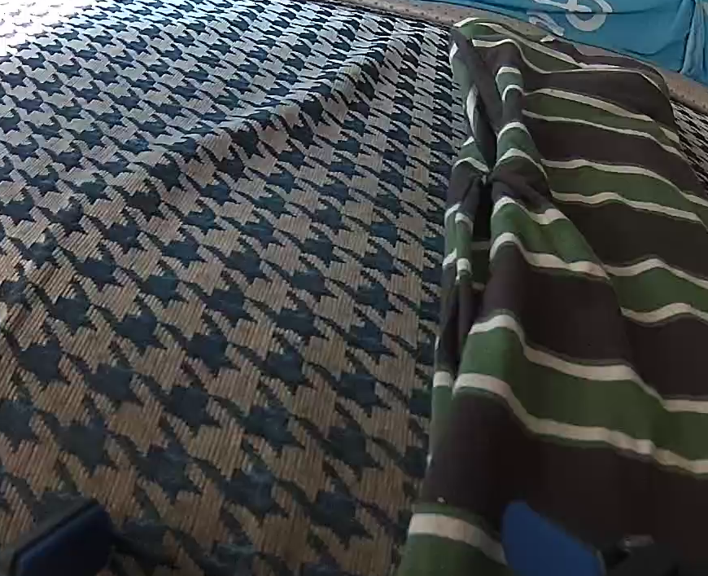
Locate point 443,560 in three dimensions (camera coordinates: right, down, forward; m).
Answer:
(0.023, 0.066, 0.139)

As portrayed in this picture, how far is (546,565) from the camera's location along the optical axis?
0.339ft

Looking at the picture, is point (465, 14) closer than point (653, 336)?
No

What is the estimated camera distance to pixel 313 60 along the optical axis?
377 millimetres

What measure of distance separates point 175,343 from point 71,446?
0.160 ft

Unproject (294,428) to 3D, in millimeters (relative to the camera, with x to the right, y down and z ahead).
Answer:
(-17, 41, 174)

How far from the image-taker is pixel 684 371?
0.220 meters

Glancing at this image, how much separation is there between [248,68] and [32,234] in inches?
7.60

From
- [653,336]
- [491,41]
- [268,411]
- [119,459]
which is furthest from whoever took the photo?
[491,41]

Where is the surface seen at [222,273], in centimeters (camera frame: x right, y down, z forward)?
(-4.7, -0.6, 21.6)

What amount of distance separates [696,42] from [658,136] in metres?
0.240

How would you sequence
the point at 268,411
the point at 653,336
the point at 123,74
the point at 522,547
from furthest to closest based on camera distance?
the point at 123,74
the point at 653,336
the point at 268,411
the point at 522,547

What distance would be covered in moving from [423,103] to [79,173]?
0.688 ft

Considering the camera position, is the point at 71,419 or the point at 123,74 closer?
the point at 71,419

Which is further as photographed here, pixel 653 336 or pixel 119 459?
pixel 653 336

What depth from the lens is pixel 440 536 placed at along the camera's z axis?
0.143 meters

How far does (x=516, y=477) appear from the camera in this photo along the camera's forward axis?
0.164m

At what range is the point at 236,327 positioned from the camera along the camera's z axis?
199 millimetres

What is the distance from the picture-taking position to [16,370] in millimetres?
164

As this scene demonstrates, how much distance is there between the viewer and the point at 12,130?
0.261 meters

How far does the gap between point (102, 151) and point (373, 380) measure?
169mm

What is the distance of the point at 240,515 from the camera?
152mm

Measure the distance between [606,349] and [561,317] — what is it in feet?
0.069
